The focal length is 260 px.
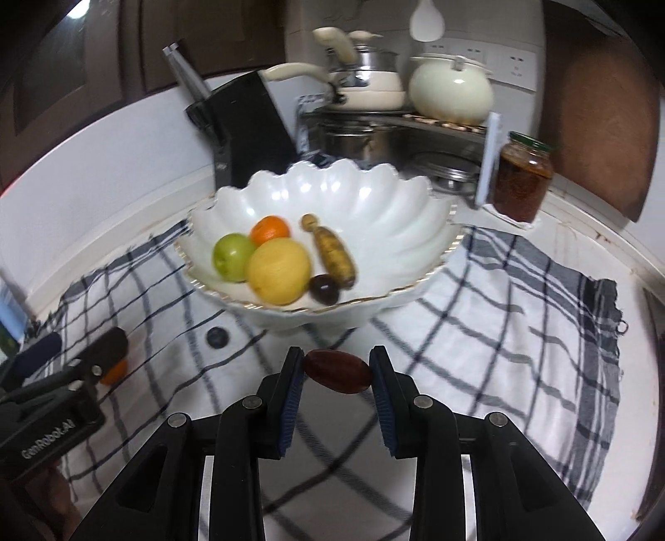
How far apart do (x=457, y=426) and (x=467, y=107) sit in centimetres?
45.3

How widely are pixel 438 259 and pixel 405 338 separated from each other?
0.072 m

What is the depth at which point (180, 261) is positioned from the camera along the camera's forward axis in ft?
0.988

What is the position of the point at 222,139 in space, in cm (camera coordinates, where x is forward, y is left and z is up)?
(34.6, 18.9, 24.5)

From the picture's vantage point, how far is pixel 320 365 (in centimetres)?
11.3

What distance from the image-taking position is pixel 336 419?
0.159 metres

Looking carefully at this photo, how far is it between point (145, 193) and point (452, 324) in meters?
0.537

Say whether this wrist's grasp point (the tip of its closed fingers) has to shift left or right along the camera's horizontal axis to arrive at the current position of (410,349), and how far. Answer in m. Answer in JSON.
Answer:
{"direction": "right", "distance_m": 0.059}

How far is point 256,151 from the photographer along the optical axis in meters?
0.385

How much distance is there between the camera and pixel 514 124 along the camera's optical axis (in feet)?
1.142

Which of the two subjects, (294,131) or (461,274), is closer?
(461,274)

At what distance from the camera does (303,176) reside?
34.1 cm

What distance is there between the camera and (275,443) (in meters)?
0.061

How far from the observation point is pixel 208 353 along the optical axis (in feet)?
0.652

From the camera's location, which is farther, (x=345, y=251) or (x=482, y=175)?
(x=482, y=175)

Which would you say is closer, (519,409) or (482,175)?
(519,409)

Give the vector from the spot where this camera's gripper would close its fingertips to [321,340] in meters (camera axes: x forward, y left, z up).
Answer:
(0.079, 0.014, -0.008)

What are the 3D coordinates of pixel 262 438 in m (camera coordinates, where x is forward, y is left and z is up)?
(0.062, 0.021, -0.044)

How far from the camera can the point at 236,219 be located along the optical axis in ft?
0.987

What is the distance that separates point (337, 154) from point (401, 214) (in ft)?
0.804

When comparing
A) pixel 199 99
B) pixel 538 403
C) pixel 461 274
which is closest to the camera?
pixel 538 403

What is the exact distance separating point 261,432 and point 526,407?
0.193 meters

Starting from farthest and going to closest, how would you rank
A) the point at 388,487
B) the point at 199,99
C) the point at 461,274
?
the point at 199,99, the point at 461,274, the point at 388,487

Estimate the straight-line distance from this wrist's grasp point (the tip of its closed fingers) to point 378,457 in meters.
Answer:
0.079

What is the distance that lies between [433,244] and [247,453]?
9.35 inches

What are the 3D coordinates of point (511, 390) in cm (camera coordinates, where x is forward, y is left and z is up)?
(15.5, -13.7, -8.2)

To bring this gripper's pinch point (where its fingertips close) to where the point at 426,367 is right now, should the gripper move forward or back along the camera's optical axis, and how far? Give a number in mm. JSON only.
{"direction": "forward", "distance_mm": 55}
